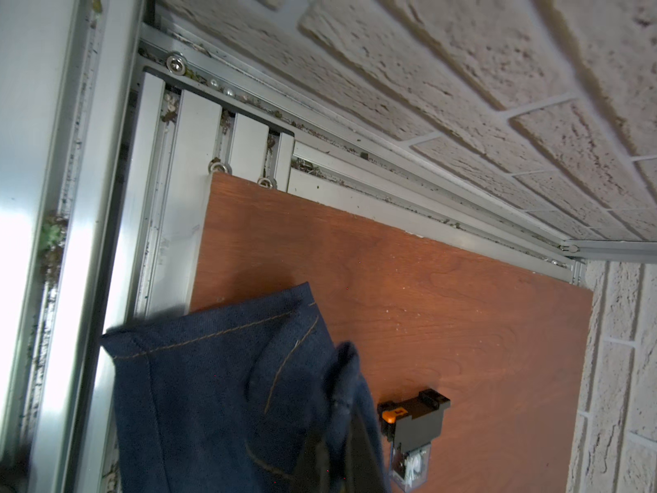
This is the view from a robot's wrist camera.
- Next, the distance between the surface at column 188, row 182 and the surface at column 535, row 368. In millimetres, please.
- 505 millimetres
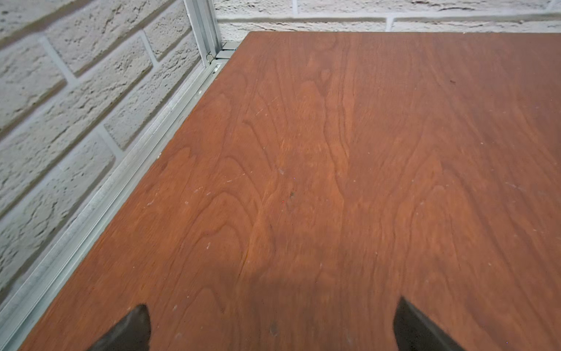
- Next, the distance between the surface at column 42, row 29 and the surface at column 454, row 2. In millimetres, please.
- 472 millimetres
